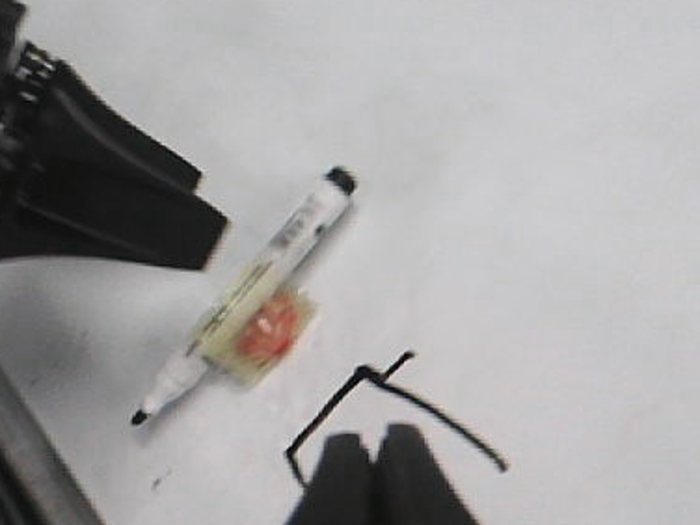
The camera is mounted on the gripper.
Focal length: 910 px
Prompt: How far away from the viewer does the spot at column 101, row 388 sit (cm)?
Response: Maybe 41.6cm.

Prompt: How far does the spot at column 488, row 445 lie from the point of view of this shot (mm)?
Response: 323mm.

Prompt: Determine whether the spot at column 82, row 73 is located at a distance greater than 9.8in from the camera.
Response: yes

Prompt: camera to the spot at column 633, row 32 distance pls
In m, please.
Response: It's roughly 0.351m from the lens.

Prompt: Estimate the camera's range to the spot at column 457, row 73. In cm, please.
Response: 38.6cm, roughly.

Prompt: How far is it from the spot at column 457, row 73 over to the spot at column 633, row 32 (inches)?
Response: Roughly 2.9in in a straight line.

